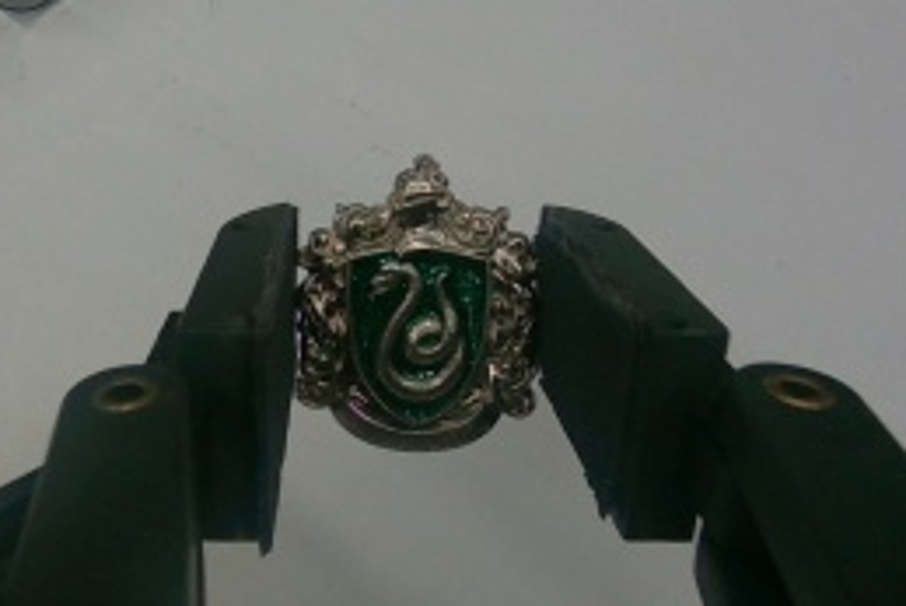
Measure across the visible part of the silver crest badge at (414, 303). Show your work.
Real size ≈ 2.8 cm
Endpoints: (299, 303), (533, 303)
Apparent size = 533 - 299 = 234 px
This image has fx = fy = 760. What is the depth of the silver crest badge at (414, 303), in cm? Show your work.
Distance = focal length × real size / apparent size = 760 × 2.8 / 234 = 9.1 cm
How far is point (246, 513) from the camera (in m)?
0.075
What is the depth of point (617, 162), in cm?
21.3
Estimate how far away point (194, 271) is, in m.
0.195
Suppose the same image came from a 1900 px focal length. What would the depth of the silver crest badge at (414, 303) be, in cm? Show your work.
Distance = focal length × real size / apparent size = 1900 × 2.8 / 234 = 22.7 cm
